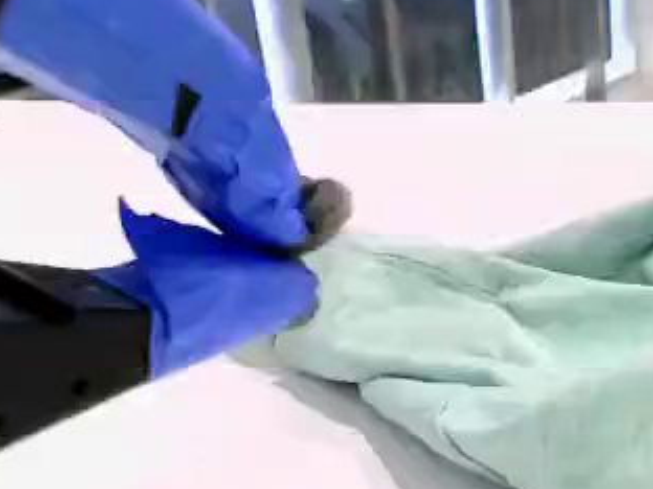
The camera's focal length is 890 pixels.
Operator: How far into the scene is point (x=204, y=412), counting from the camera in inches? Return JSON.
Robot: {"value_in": 10.2}
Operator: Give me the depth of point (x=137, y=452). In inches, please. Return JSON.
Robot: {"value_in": 9.4}
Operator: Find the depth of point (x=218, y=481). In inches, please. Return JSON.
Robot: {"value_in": 8.6}
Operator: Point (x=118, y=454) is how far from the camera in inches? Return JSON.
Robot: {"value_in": 9.5}
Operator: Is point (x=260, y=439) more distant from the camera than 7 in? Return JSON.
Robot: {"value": true}
